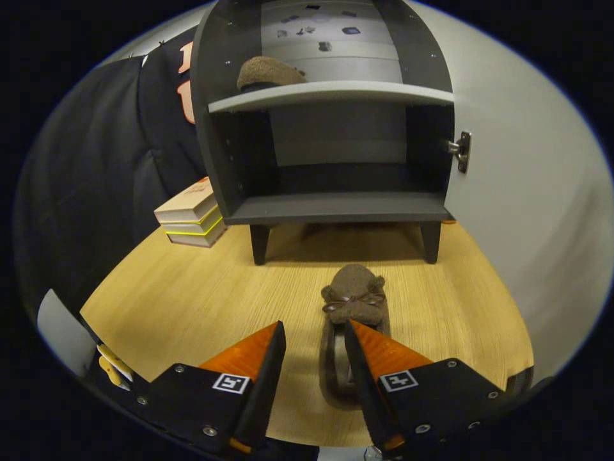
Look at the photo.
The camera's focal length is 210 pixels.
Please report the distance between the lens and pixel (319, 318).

25.6 centimetres.

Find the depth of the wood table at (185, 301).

The depth is 29.1 centimetres.

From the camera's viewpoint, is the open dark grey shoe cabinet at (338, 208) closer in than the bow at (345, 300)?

No.

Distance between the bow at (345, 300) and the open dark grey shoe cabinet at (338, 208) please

Around 14.2 centimetres, point to point.

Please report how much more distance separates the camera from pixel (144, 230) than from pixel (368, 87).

Something like 57.4 centimetres.

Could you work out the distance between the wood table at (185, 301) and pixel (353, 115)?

About 56.1 centimetres apart.

